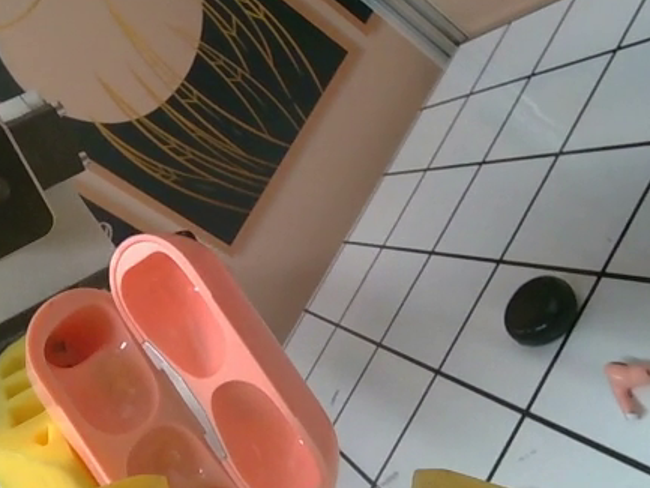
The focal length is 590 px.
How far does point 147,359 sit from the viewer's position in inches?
4.64

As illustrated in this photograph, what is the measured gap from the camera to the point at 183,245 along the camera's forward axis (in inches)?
4.12

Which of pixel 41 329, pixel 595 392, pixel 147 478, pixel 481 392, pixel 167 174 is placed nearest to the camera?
pixel 147 478

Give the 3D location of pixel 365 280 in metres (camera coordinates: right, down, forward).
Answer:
(0.044, 0.041, 0.659)

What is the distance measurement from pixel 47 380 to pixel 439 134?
2.115ft

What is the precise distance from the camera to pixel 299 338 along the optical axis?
0.717 metres

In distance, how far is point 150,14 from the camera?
73.1 centimetres

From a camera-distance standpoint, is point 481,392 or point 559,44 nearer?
point 481,392

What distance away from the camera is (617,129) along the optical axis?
1.490 ft

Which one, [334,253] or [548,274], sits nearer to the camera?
[548,274]

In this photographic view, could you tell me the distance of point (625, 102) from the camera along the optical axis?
1.527ft

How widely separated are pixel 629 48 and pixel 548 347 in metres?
0.265

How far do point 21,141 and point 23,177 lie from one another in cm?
1.2

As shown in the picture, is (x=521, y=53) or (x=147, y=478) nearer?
(x=147, y=478)

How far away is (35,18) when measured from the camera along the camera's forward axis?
68.4 cm

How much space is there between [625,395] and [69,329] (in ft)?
0.982

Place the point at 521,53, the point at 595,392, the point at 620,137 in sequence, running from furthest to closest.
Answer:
the point at 521,53 → the point at 620,137 → the point at 595,392

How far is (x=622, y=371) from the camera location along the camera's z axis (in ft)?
1.055

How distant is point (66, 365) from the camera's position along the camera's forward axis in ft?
0.382

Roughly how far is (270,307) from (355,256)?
0.510 ft

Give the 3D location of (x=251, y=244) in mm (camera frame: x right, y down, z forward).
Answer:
(-99, 1, 790)

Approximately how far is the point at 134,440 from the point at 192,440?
1.1cm

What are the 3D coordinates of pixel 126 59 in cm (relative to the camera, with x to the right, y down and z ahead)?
(-24.3, -22.6, 72.4)
